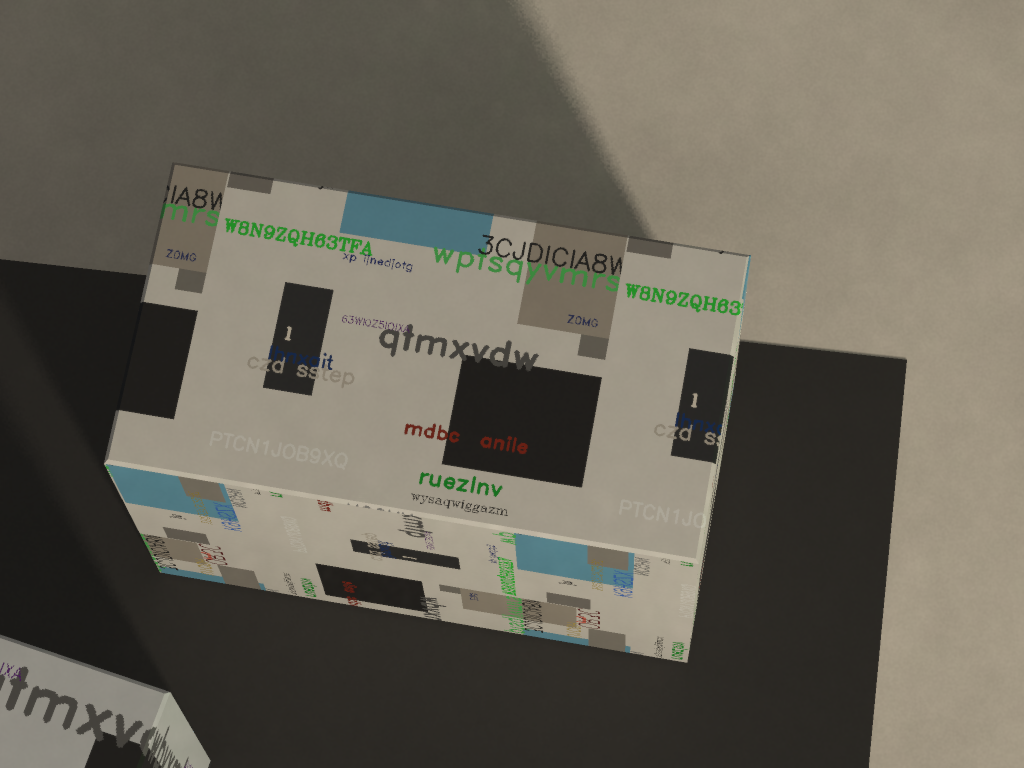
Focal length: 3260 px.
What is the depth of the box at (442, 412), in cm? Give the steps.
True span: about 12.1 cm
Opposite edges: (128, 359), (720, 459)
Apparent span = sqrt((720 - 128)^2 + (459 - 359)^2) = 600 px
Distance = focal length * true span / apparent span = 3260 * 12.1 / 600 = 65.7 cm
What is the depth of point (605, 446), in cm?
65.0
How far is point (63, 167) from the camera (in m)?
0.767
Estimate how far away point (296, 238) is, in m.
0.665
